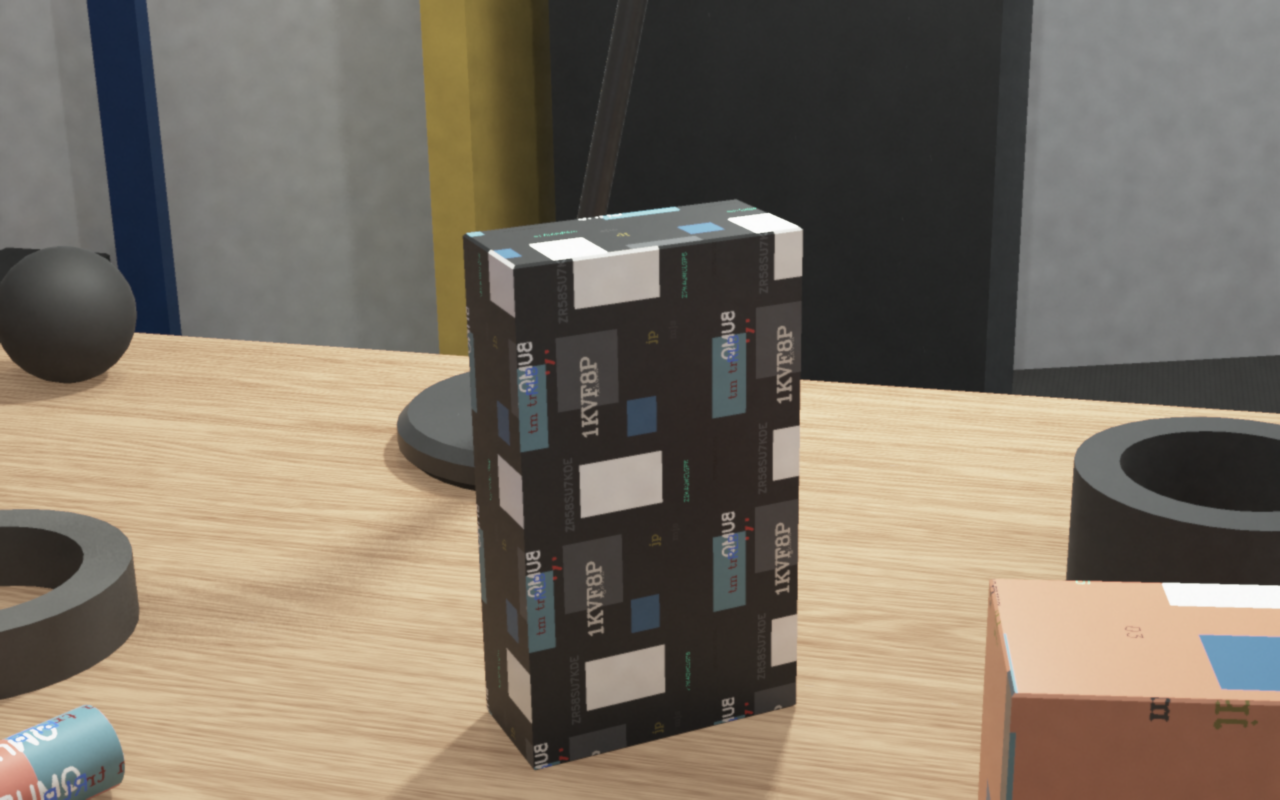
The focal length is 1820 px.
Distance from camera to the box at column 636, row 472: does it exceed 1000 millimeters? no
Is the ball at column 66, row 314 further away from the camera than the spot at pixel column 74, row 787? yes
Which of the spot at pixel column 604, row 481 and the spot at pixel column 24, row 154 is at the greater distance from the camera? spot at pixel column 24, row 154
Tell me how far it is between the spot at pixel column 604, row 481 and the box at column 636, row 472. Give it in mm. Just the number. 10
What depth would a depth sensor at the camera report for the spot at pixel column 210, row 164, in mm? Just the number. 3029
